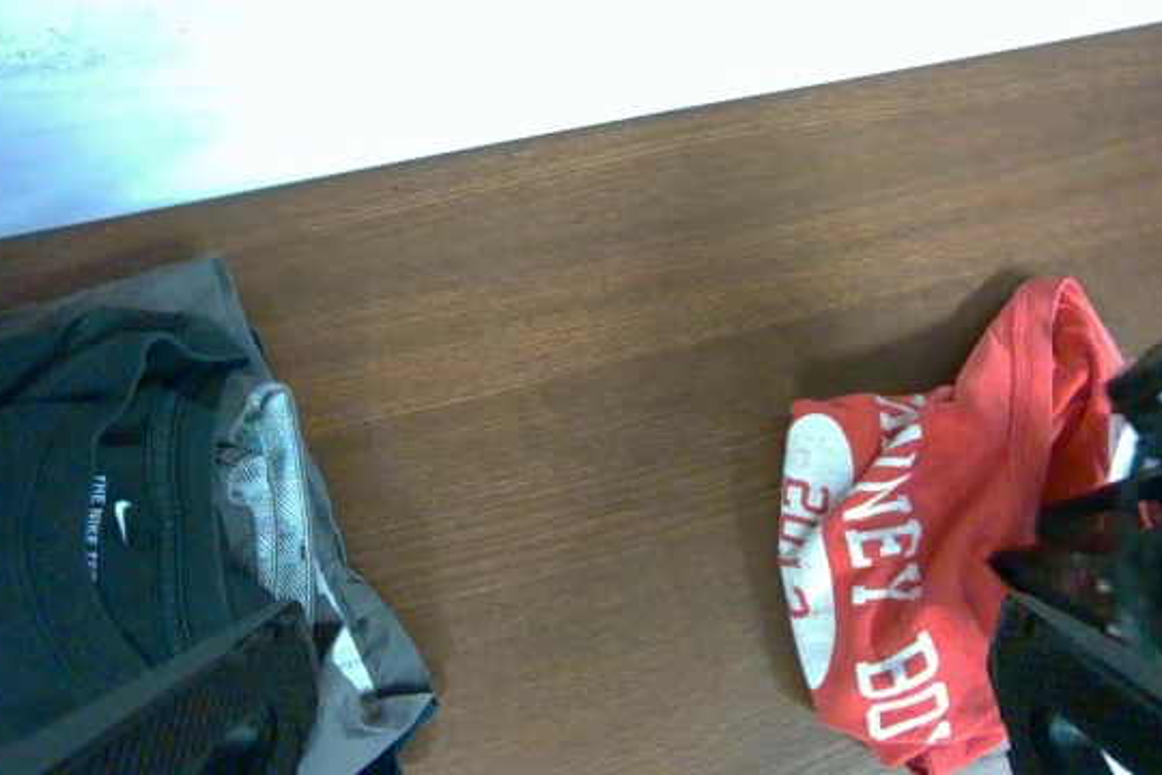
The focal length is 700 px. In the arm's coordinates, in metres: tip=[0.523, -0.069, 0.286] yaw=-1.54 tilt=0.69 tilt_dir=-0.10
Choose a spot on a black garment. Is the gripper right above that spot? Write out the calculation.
Black garment: at (108, 582)
Going straight down, the gripper lands at: (596, 570)
Gap right in the picture: about -0.202 m
Gap up in the picture: about -0.005 m
Picture right, in the arm's axes = (cos(yaw), sin(yaw)) = (cos(-1.54), sin(-1.54)) = (0.031, -1.000)
Picture up, in the arm's axes = (-sin(yaw), cos(yaw)) = (1.000, 0.031)
Move = gap right * picture right + gap up * picture up = -0.202 * (0.031, -1.000) + (-0.005) * (1.000, 0.031) = (-0.011, 0.202) m
New position = tip + move = (0.523, -0.069) + (-0.011, 0.202) = (0.512, 0.133) m
Distance to move = sqrt((-0.011)^2 + 0.202^2) = 0.202 m
Lined up (within 0.02 m)? 0.202 >= 0.02, so no
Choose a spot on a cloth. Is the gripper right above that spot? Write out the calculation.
Cloth: at (926, 472)
Going straight down, the gripper lands at: (596, 570)
Gap right in the picture: about 0.172 m
Gap up in the picture: about 0.052 m
Picture right, in the arm's axes = (cos(yaw), sin(yaw)) = (cos(-1.54), sin(-1.54)) = (0.031, -1.000)
Picture up, in the arm's axes = (-sin(yaw), cos(yaw)) = (1.000, 0.031)
Move = gap right * picture right + gap up * picture up = 0.172 * (0.031, -1.000) + 0.052 * (1.000, 0.031) = (0.057, -0.170) m
New position = tip + move = (0.523, -0.069) + (0.057, -0.170) = (0.580, -0.239) m
Distance to move = sqrt(0.057^2 + (-0.170)^2) = 0.179 m
Lined up (within 0.02 m)? 0.179 >= 0.02, so no
